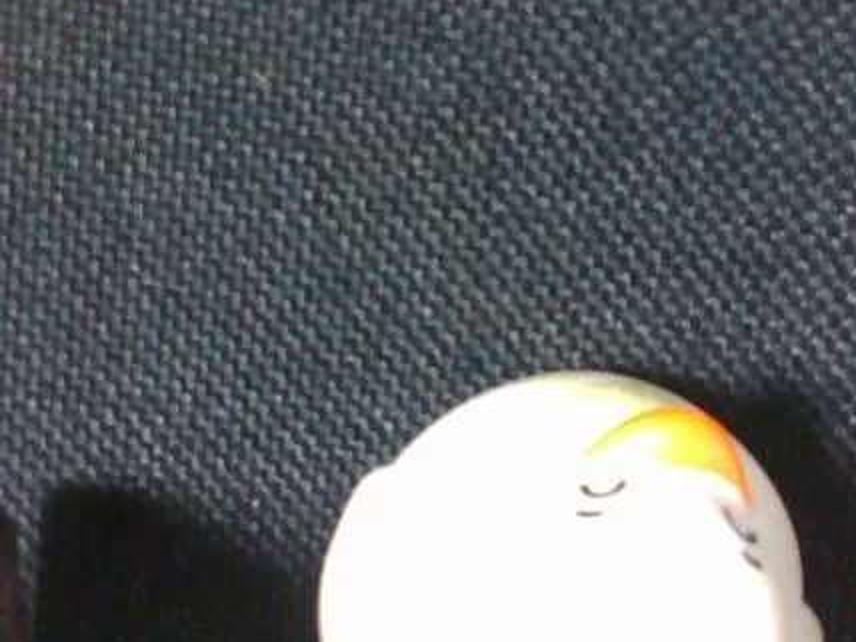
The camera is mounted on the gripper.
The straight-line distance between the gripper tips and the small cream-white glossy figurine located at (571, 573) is 24 mm.
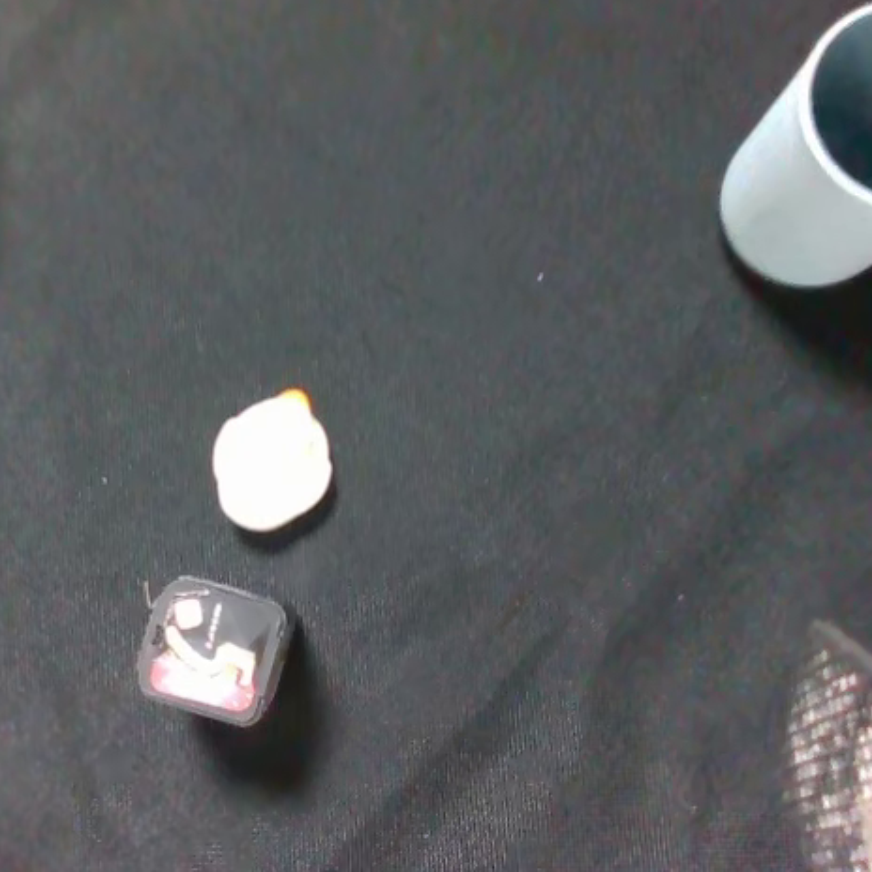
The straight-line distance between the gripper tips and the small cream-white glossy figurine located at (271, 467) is 321 mm.
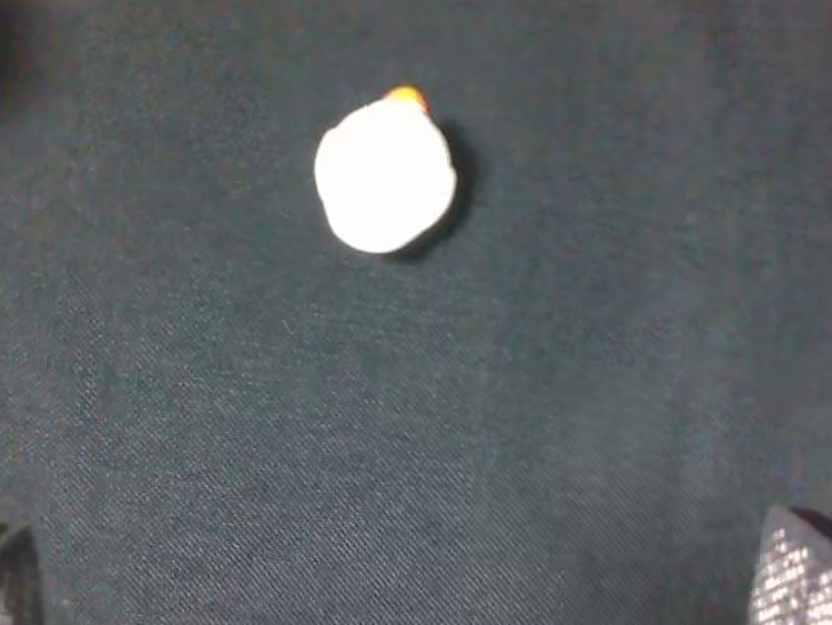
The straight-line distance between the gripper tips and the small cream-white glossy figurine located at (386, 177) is 212 mm.
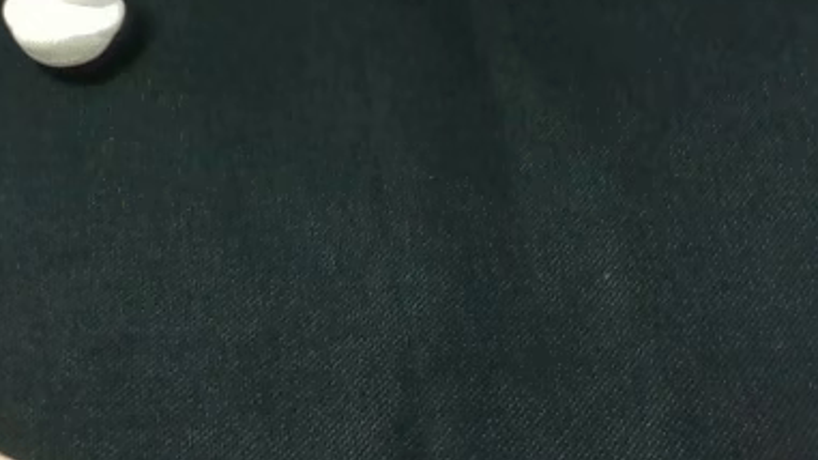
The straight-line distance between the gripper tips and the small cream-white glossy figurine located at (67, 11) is 412 mm.
